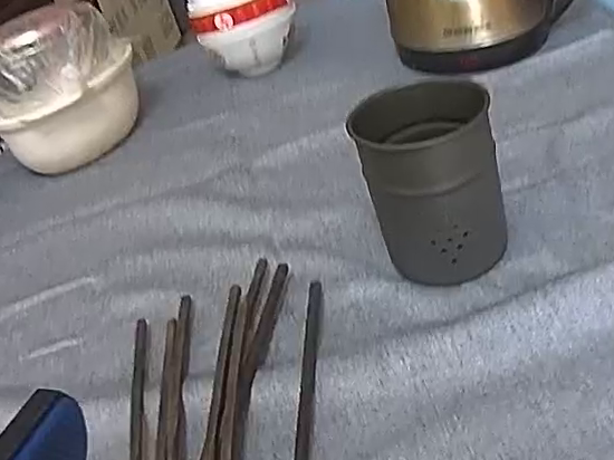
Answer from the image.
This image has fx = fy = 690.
Q: Would a gripper nudging the dark grey holder cup straight to the image's vertical midline push it right or left?
A: Left.
Q: If the robot shifts sideways to the camera's right, does it go away from or toward the dark grey holder cup?
A: Toward.
